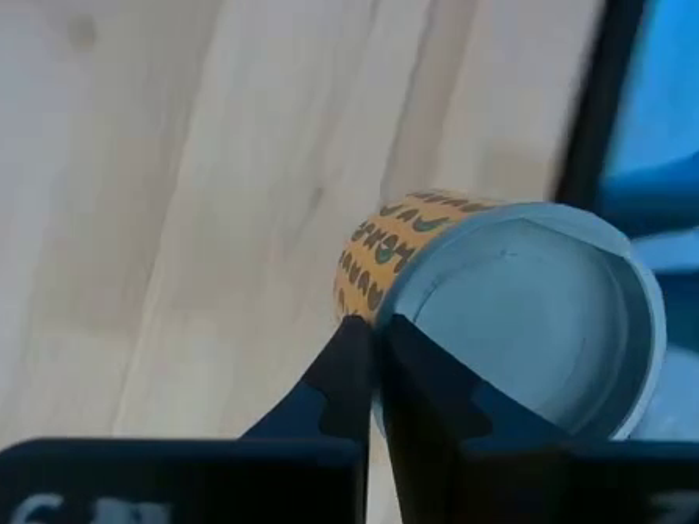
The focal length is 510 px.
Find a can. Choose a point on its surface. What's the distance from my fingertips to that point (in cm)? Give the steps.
Where the fingertips would meet: pixel (369, 337), depth ~ 11.0 cm
Can: pixel (516, 280), depth ~ 12.3 cm
Forward = object depth - fingertip depth = 12.3 - 11.0 = 1.3 cm
Right of the fingertips ~ 3.7 cm
Down from the fingertips ~ -1.1 cm
Total distance = sqrt(forward**2 + right**2 + down**2) = sqrt(1.3**2 + 3.7**2 + (-1.1)**2) = 4.1 cm
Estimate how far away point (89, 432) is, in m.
0.224
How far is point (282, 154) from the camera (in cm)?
23.4
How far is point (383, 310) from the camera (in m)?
0.102
